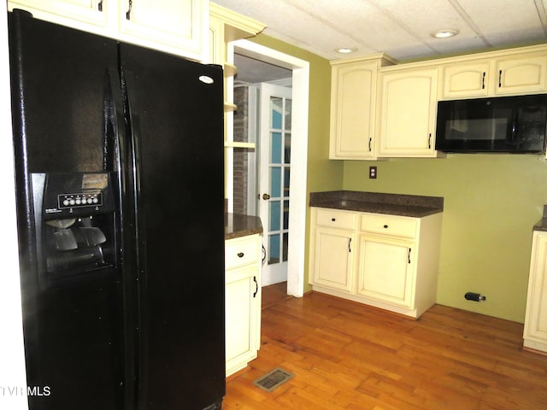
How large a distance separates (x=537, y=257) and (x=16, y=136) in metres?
2.95

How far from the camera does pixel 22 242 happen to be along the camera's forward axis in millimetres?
1148

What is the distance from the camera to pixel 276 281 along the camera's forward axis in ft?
13.4

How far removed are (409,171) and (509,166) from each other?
807 mm

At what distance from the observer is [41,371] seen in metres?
1.22

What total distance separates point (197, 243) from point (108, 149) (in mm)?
539

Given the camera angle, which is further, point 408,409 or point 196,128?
point 408,409

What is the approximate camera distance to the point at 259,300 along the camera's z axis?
2291 millimetres

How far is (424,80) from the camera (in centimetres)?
317

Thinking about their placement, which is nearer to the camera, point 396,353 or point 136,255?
point 136,255

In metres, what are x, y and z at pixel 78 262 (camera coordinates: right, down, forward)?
(-0.65, 0.19, 1.28)

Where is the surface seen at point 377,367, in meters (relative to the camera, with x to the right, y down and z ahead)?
(0.65, 1.03, 2.43)

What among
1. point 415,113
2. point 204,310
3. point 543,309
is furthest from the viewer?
point 415,113

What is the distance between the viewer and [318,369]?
2391 mm

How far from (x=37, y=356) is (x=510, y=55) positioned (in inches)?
131

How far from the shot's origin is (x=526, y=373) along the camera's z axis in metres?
2.38

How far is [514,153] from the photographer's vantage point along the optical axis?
277 cm

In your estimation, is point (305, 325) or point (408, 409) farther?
point (305, 325)

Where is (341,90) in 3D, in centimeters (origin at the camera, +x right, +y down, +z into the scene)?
(64, -108, 364)

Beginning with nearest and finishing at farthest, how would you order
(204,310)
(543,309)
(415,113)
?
(204,310) → (543,309) → (415,113)

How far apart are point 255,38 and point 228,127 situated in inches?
32.7

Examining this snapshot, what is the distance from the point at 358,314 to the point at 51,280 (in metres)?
2.59

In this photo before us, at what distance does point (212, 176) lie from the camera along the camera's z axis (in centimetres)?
168
